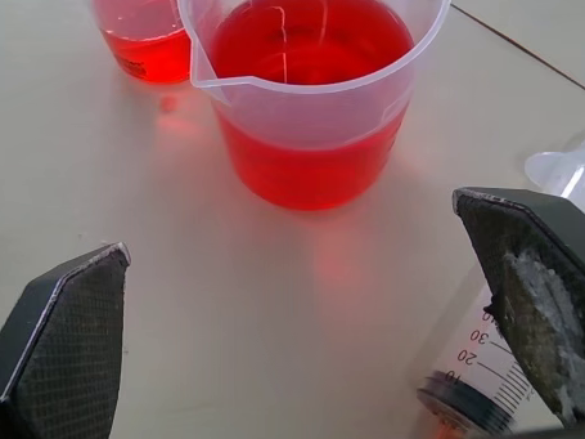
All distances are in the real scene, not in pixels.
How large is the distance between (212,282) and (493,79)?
0.561 ft

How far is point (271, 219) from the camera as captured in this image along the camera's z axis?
9.23 inches

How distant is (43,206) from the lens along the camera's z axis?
0.244 m

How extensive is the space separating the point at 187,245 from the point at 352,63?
108 mm

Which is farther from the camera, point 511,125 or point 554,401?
point 511,125

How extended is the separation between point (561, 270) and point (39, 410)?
0.229 ft

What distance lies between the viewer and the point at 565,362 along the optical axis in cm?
7.1

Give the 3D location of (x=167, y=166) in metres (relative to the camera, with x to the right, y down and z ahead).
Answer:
(-0.062, -0.026, 0.249)

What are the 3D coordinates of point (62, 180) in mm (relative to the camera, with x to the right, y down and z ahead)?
(-117, -20, 249)

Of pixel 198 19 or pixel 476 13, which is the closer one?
pixel 198 19

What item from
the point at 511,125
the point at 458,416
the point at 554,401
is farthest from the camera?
the point at 511,125

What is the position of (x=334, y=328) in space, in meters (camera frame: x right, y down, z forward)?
(0.017, 0.045, 0.213)

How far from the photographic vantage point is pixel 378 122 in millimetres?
186

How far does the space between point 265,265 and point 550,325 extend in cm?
15.9

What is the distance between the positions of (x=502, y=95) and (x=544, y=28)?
0.055 m

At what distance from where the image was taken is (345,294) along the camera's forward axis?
22.0cm

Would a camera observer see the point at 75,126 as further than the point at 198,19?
Yes

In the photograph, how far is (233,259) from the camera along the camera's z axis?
0.226 m

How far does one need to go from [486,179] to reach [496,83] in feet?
0.184

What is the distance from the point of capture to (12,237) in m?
0.238

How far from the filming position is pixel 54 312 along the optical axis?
0.226ft

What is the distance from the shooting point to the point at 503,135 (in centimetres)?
24.7

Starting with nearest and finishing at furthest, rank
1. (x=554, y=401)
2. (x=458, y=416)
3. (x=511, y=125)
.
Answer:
(x=554, y=401) → (x=458, y=416) → (x=511, y=125)
